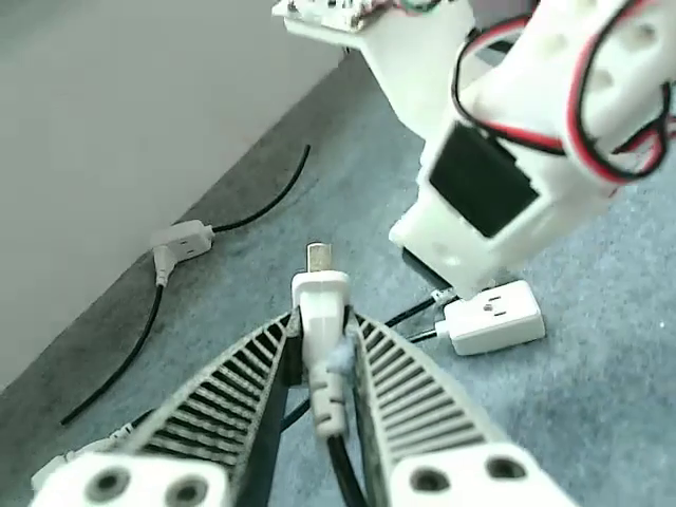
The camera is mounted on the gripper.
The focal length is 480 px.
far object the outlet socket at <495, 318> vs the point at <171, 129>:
point at <171, 129>
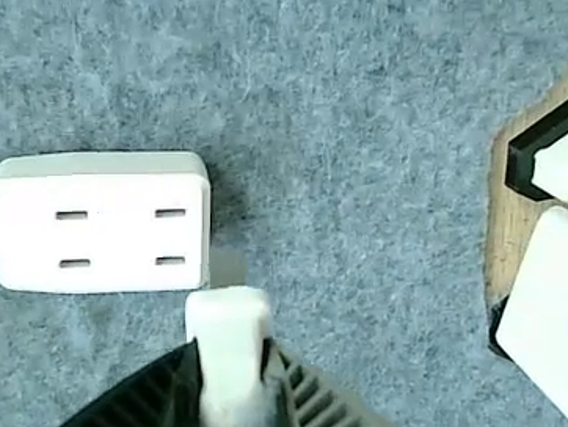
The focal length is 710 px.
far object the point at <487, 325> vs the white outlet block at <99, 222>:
point at <487, 325>
